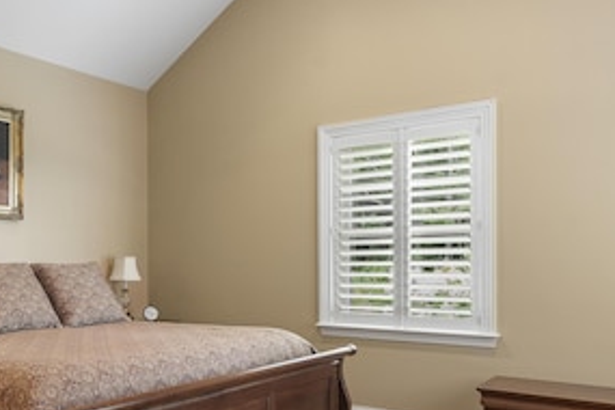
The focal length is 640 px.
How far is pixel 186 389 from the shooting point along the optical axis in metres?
2.35

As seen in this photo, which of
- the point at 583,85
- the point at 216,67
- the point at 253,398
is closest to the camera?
the point at 253,398

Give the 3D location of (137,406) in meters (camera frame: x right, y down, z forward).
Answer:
(-0.60, 0.71, 2.11)

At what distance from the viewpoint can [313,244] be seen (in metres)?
4.64

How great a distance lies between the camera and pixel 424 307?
427 cm

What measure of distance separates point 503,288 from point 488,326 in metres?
0.25

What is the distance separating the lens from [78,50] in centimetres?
464

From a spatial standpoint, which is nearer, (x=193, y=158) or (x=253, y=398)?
(x=253, y=398)

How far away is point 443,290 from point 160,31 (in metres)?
2.83

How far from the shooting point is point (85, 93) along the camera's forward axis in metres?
4.88

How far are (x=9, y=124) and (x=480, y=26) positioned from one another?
10.1ft

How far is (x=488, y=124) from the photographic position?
4.18 meters

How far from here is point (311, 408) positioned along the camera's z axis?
10.8 feet

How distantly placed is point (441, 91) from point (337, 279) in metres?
1.38

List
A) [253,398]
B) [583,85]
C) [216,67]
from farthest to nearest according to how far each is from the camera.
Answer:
[216,67], [583,85], [253,398]

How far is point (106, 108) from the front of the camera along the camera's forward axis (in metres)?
5.07

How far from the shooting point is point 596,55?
398 cm

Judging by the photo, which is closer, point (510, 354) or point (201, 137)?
point (510, 354)

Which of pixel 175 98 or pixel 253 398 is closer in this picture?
pixel 253 398

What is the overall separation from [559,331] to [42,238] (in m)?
3.41

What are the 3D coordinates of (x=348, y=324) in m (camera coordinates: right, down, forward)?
(0.26, 0.84, 4.48)

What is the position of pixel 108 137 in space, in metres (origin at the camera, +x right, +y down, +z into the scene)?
(-1.63, -0.56, 5.07)

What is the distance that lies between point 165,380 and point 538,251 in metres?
2.52
